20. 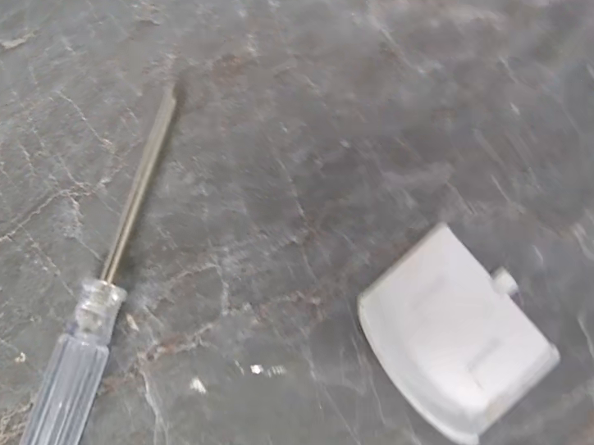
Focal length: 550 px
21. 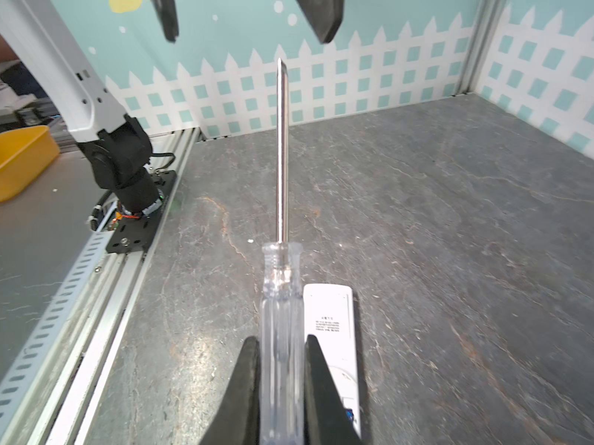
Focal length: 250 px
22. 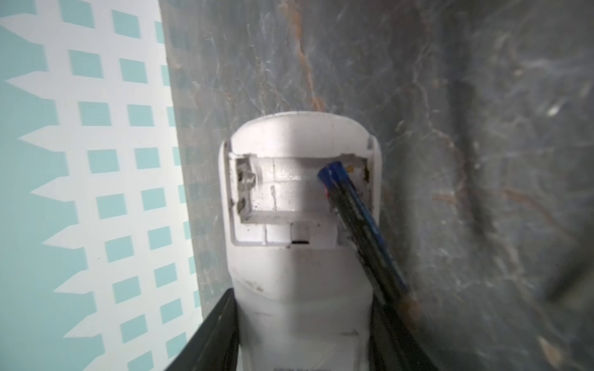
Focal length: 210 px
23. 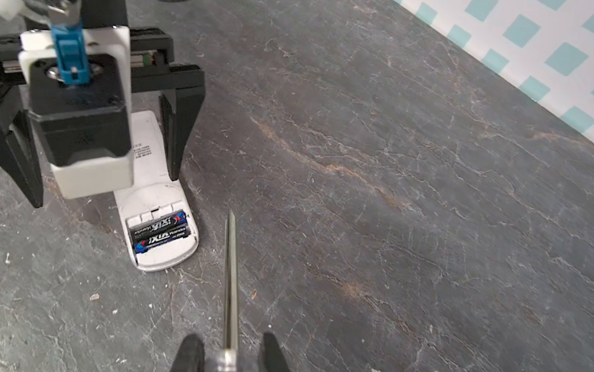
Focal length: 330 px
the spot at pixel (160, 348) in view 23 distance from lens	22.7 cm.
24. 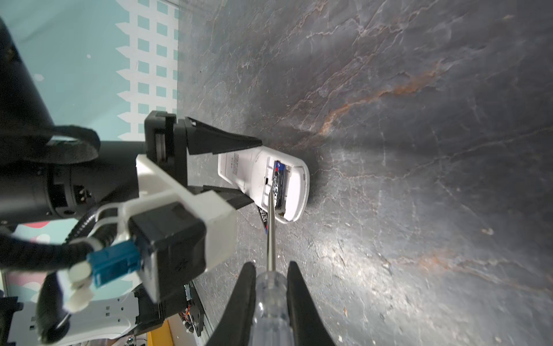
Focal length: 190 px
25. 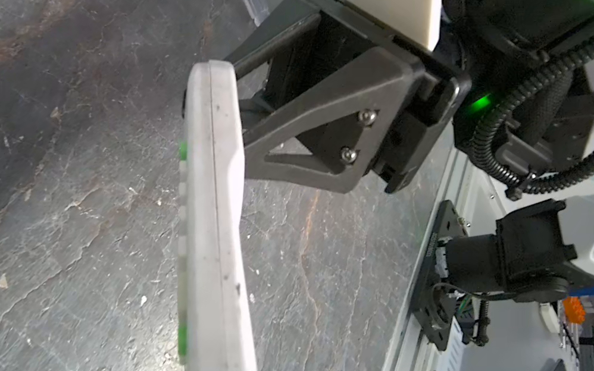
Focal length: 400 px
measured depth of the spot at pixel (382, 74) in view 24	13.3 cm.
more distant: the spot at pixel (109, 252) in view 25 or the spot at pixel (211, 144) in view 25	The spot at pixel (109, 252) in view 25.
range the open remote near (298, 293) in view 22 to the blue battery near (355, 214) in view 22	3.5 cm.
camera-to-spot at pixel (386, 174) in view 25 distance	21.9 cm.
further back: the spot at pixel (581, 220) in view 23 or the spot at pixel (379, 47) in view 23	The spot at pixel (379, 47) in view 23.
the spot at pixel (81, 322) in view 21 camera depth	30.8 cm.
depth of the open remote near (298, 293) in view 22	8.1 cm.
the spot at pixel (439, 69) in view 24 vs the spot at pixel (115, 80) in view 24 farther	The spot at pixel (115, 80) in view 24.
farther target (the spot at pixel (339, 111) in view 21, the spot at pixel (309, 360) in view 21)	The spot at pixel (339, 111) in view 21.
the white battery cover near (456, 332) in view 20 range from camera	17.6 cm.
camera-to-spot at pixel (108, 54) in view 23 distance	12.4 cm.
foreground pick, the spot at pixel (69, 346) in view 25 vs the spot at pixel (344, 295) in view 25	The spot at pixel (69, 346) in view 25.
